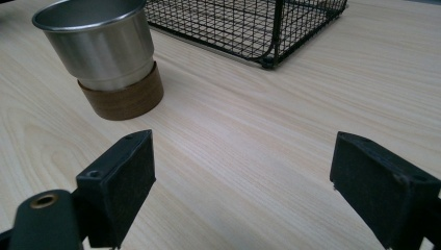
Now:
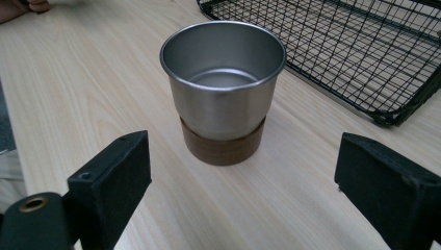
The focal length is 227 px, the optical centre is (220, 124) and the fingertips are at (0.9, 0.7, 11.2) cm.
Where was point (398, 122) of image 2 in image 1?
[275, 61]
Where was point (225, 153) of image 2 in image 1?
[121, 103]
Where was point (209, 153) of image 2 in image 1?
[108, 107]
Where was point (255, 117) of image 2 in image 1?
[137, 56]
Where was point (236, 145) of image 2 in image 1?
[130, 92]
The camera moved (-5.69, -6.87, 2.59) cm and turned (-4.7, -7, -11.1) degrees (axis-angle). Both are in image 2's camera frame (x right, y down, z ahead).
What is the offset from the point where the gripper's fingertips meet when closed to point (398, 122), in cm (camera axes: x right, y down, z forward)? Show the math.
In image 1: (275, 61)
Lens distortion: small
Without the rotation = (275, 61) rotated by (4.7, 7, 11.1) degrees = (321, 53)
Parallax in x = 321 - 398 = -77 px
Pixels from centre = 321 - 220 = 101 px
Depth = (focal length * move right - pixels from centre * move ahead) / parallax = (227 * (-5.69) - 101 * 2.59) / (-77) = (-1291.63 - 261.59) / (-77) = -1553.22 / (-77) = 20.2 cm
Right of the camera ~ 16.1 cm
Down from the camera ~ -0.2 cm
Offset = (right, down, depth) - fingertips = (16.1, -0.2, 20.2) - (0.9, 0.7, 11.2) = (15.2, -0.9, 9.0) cm
Would the fingertips close on that exact spot? no
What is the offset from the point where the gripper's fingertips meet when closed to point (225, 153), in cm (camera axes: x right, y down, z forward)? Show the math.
In image 1: (121, 103)
Lens distortion: small
Without the rotation = (121, 103) rotated by (4.7, 7, 11.1) degrees = (159, 70)
Parallax in y = 70 - 153 = -83 px
Pixels from centre = 70 - 124 = -54 px
Depth = (focal length * move down - pixels from centre * move ahead) / parallax = (227 * (-6.87) - (-54) * 2.59) / (-83) = (-1559.49 - (-139.86)) / (-83) = -1419.63 / (-83) = 17.1 cm
Right of the camera = (x - centre x) * depth / focal length = (225 - 220) * 17.1 / 227 = 0.4 cm
Down from the camera = (y - centre y) * depth / focal length = (153 - 124) * 17.1 / 227 = 2.2 cm
Offset = (right, down, depth) - fingertips = (0.4, 2.2, 17.1) - (0.9, 0.7, 11.2) = (-0.5, 1.5, 5.9) cm
Would the fingertips close on that exact spot? no
